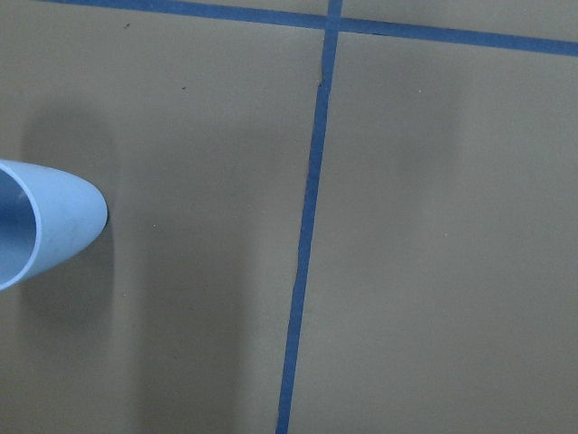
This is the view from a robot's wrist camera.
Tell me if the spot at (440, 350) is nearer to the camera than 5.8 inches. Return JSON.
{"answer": false}
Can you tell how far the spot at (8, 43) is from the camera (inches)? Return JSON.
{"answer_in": 13.0}
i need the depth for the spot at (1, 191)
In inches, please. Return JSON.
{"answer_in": 11.9}
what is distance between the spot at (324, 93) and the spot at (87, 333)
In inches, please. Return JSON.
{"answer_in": 10.9}
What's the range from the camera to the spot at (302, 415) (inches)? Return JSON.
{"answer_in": 13.7}
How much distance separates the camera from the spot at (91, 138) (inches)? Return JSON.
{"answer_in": 13.1}
